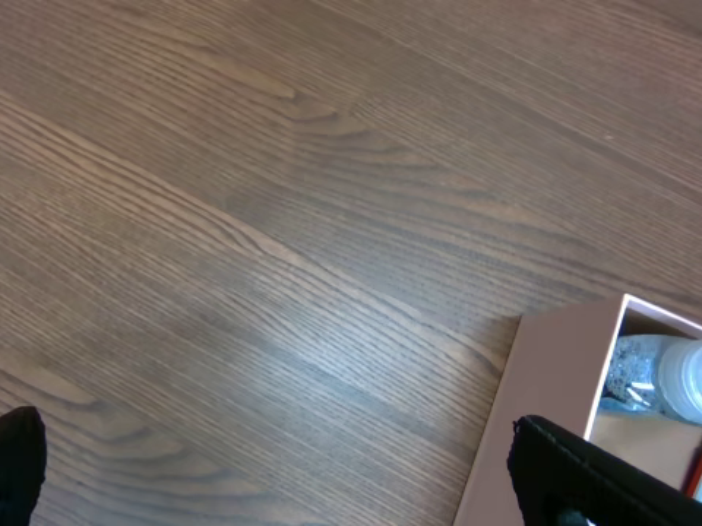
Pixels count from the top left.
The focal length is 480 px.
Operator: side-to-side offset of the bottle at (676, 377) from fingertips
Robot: Roughly 0.202 m right for the bottle at (676, 377).
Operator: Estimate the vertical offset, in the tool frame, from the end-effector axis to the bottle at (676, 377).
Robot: Go 0.086 m down.
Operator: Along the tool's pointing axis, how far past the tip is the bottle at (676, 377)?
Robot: Around 0.121 m forward.
